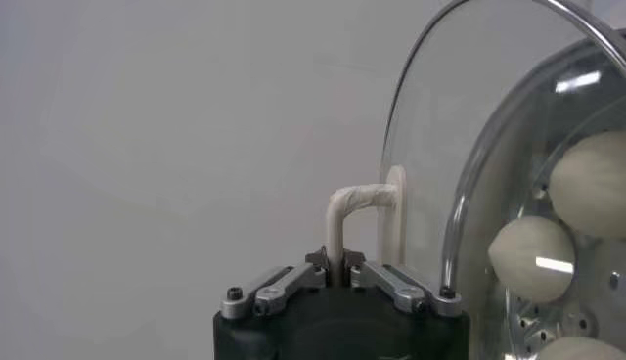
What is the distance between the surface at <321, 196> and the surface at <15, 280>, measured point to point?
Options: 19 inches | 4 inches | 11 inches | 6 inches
19 inches
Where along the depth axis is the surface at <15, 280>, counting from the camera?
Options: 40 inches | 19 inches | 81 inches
19 inches
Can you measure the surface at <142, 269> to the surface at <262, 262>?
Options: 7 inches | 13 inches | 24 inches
7 inches
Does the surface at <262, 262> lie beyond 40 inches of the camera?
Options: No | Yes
No
